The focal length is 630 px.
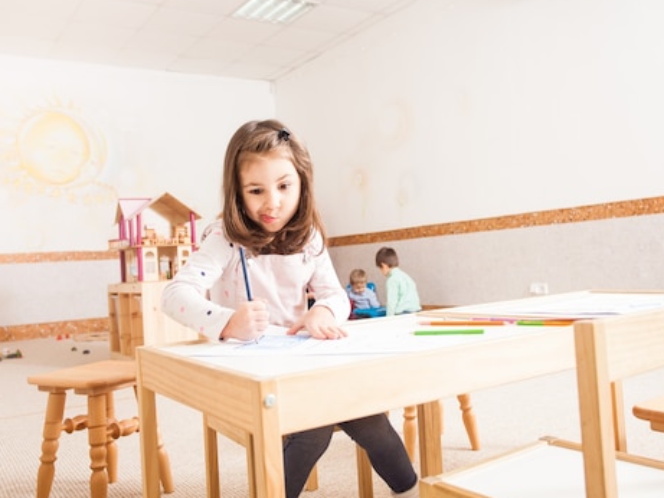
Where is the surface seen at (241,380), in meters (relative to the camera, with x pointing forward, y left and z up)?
(0.72, 0.10, -0.15)

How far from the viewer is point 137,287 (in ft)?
13.4

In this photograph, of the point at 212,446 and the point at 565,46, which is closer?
the point at 212,446

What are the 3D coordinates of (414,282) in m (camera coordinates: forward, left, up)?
(5.15, -0.67, -0.28)

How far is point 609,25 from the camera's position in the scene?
3.78 meters

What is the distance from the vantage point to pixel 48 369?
4175 millimetres

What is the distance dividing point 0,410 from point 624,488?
2926 mm

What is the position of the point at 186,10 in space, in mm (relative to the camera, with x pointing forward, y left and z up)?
(5185, 1193, 1959)

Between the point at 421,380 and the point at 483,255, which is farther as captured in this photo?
the point at 483,255

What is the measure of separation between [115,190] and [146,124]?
2.56ft

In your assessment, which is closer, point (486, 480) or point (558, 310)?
point (486, 480)

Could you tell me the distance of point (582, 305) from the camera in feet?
3.99

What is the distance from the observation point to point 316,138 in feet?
22.0

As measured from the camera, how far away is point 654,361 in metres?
0.74

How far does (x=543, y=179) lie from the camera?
429 cm

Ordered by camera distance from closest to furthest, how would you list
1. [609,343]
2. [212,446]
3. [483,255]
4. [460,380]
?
[609,343] < [460,380] < [212,446] < [483,255]

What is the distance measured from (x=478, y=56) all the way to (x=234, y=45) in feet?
8.24

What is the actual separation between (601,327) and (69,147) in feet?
20.6

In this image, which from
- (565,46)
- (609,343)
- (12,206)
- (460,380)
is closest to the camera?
(609,343)

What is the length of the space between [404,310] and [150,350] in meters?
3.74

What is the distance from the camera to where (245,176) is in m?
1.28

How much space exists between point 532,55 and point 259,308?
3.83m

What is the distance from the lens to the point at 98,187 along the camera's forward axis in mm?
6307
